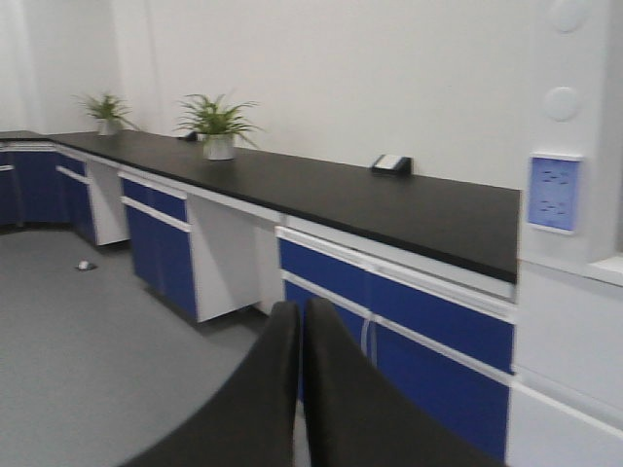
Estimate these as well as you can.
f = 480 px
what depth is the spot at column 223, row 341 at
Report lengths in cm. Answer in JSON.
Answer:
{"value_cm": 205.0}
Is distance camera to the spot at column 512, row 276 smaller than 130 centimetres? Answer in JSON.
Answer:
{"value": true}
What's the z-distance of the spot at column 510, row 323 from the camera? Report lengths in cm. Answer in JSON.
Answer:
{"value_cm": 89.2}
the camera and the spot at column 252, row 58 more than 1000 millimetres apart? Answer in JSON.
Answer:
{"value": true}
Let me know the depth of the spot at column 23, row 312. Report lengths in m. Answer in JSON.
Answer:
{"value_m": 2.404}
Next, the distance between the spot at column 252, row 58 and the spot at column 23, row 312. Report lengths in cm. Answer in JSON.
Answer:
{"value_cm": 169.0}
